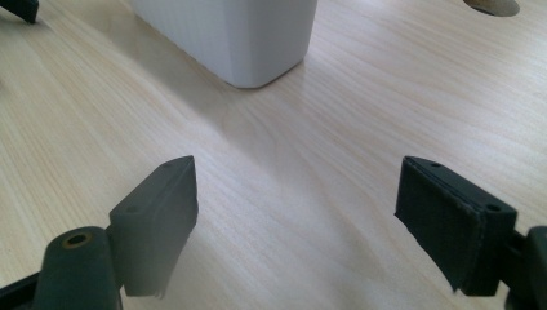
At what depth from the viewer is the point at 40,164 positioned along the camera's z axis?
0.147 metres

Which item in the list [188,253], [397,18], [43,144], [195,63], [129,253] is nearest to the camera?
[129,253]

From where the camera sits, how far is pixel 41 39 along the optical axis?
8.06 inches

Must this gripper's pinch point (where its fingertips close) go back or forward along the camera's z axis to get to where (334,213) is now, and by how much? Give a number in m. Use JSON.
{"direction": "forward", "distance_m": 0.026}

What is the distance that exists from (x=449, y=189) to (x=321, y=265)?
0.230ft

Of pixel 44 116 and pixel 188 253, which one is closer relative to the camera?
pixel 188 253

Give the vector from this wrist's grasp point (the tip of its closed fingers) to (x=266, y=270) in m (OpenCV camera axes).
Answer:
(-0.012, 0.044, 0.010)

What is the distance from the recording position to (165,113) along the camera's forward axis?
16.9cm

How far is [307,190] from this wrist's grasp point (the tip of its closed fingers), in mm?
36

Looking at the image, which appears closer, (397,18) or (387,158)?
(387,158)

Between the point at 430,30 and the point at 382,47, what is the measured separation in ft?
0.172

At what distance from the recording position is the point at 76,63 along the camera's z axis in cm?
19.1

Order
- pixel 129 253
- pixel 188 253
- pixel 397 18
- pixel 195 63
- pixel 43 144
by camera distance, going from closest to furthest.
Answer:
pixel 129 253 < pixel 188 253 < pixel 43 144 < pixel 195 63 < pixel 397 18

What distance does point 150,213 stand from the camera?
6.4 cm

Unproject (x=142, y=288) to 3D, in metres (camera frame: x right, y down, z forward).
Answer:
(-0.031, 0.032, 0.066)

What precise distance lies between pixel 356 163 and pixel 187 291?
0.105 metres

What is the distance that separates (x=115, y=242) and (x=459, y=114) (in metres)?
0.200

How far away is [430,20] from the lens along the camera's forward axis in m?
0.239

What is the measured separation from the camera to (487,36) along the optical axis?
8.96 inches

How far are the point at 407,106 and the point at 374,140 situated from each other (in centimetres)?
3.9

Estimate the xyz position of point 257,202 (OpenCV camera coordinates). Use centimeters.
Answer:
(-0.8, 2.4, 14.0)

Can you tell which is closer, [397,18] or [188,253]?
[188,253]

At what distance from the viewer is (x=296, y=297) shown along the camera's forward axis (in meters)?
0.117

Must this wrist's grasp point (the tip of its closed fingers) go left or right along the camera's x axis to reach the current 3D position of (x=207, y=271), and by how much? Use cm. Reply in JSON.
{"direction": "left", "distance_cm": 3.8}

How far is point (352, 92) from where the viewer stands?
18.6cm

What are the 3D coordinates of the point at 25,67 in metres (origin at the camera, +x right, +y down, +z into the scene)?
(-0.167, -0.058, 0.187)

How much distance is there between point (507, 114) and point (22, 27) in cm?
35.0
